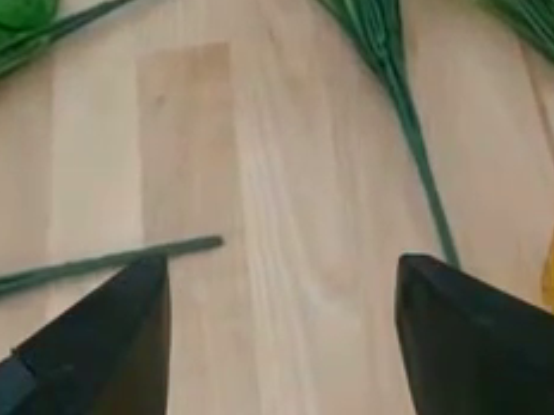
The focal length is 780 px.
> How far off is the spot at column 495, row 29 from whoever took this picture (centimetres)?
Around 38.1 cm.
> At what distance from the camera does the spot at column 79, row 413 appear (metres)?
The camera is 0.065 m from the spot at column 79, row 413.
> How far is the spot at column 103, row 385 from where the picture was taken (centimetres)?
Estimated at 7.0 cm.
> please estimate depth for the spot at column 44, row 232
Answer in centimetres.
Roughly 36.5 cm.
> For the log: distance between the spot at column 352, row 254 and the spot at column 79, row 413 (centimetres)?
28.5 cm or so.
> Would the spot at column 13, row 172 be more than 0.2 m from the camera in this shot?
Yes.
